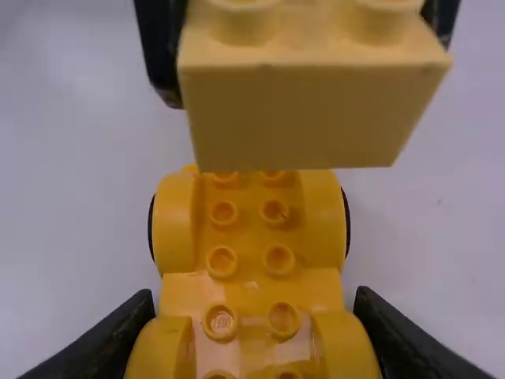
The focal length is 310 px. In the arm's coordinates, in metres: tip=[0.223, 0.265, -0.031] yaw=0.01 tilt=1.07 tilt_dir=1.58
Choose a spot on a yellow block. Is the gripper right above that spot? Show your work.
Yellow block: pixel (293, 83)
Spot straight below the gripper: (255, 306)
Offset right in the image ≈ 0.006 m
Offset up in the image ≈ 0.007 m
Image right, in the arm's axes = (cos(yaw), sin(yaw)) = (cos(0.01), sin(0.01)) = (1.000, 0.010)
Image up, in the arm's axes = (-sin(yaw), cos(yaw)) = (-0.010, 1.000)
Move = offset right × image right + offset up × image up = 0.006 × (1.000, 0.010) + 0.007 × (-0.010, 1.000) = (0.006, 0.007) m
Goal = tip + move = (0.223, 0.265) + (0.006, 0.007) = (0.229, 0.272) m
Length of the move = √(0.006² + 0.007²) = 0.009 m
Lined up (within 0.02 m)? 0.009 < 0.02, so yes
